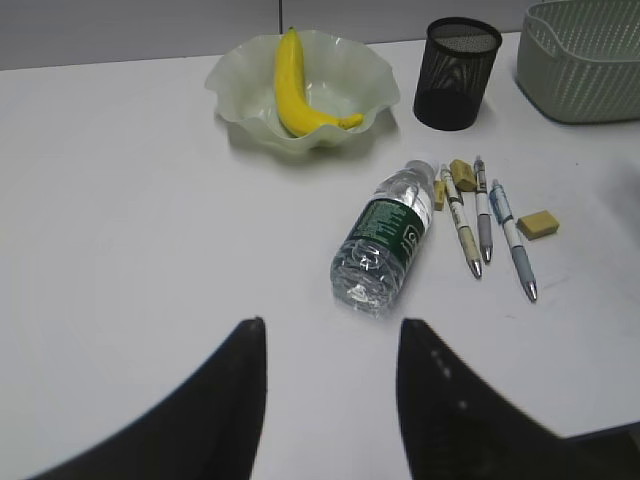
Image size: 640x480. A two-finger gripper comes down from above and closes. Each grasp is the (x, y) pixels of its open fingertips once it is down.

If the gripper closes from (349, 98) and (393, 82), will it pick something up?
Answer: No

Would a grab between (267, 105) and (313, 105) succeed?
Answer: Yes

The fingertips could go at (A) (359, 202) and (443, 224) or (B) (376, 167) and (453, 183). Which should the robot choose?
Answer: A

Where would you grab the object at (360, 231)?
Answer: [[358, 206], [439, 235]]

